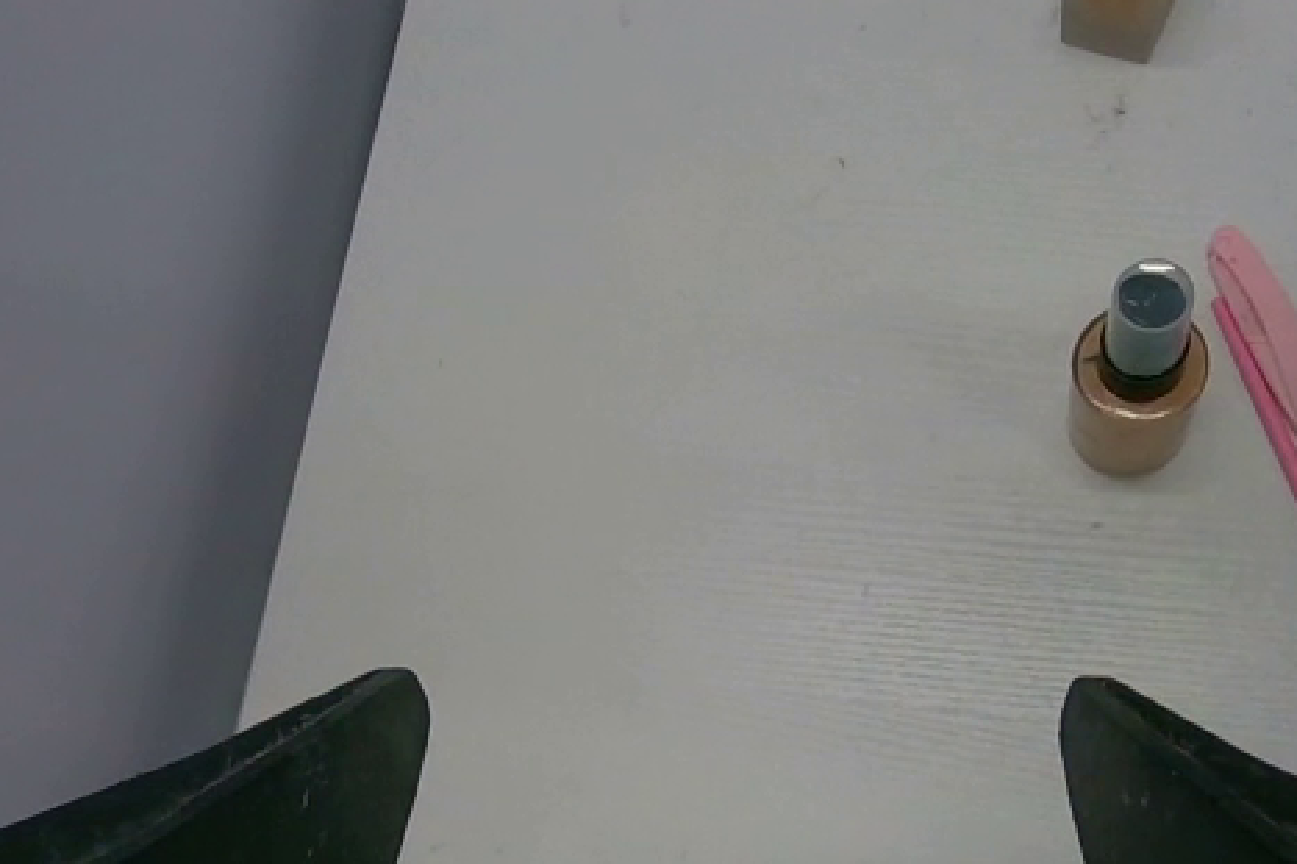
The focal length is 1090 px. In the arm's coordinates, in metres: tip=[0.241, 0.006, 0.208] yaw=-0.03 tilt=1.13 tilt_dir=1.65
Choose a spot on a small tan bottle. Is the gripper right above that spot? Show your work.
Small tan bottle: at (1137, 387)
Spot straight below the gripper: (896, 770)
Error right in the image ≈ 0.071 m
Error up in the image ≈ 0.094 m
Image right, in the arm's axes = (cos(yaw), sin(yaw)) = (cos(-0.03), sin(-0.03)) = (1.000, -0.030)
Image up, in the arm's axes = (-sin(yaw), cos(yaw)) = (0.030, 1.000)
Move = error right * image right + error up * image up = 0.071 * (1.000, -0.030) + 0.094 * (0.030, 1.000) = (0.074, 0.092) m
Goal = tip + move = (0.241, 0.006) + (0.074, 0.092) = (0.315, 0.098) m
Length of the move = sqrt(0.074^2 + 0.092^2) = 0.118 m
Lined up (within 0.02 m)? 0.118 >= 0.02, so no
